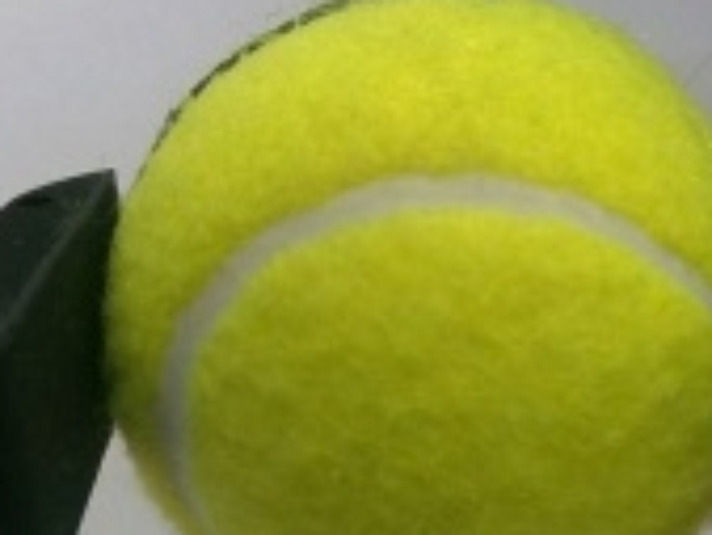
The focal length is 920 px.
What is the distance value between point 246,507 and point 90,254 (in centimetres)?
3.2

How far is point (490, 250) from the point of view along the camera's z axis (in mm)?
75

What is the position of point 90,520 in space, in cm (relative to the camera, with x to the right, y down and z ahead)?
(-6.6, 6.3, 22.5)

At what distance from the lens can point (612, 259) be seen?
0.252 ft

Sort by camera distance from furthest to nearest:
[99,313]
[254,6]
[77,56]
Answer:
1. [254,6]
2. [77,56]
3. [99,313]

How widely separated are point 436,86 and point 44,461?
0.049 meters

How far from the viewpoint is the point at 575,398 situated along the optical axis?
0.255 ft

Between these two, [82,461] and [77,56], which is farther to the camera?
[77,56]

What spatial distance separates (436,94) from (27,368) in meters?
0.043

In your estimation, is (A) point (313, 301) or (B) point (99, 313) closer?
(A) point (313, 301)

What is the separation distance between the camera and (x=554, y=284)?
0.248ft

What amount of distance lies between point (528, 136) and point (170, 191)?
34 mm

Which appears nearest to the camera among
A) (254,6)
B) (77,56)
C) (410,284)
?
(410,284)

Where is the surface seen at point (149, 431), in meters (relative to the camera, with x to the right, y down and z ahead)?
(-0.021, 0.016, 0.091)

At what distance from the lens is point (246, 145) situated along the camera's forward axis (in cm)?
8.3

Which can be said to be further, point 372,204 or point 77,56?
point 77,56

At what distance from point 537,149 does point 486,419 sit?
23mm

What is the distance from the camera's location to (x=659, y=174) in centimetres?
8.2

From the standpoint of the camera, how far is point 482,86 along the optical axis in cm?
8.0

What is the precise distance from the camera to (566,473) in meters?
0.080

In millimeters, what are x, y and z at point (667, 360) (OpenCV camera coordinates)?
(27, 8, 79)

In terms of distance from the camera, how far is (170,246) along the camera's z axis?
87mm
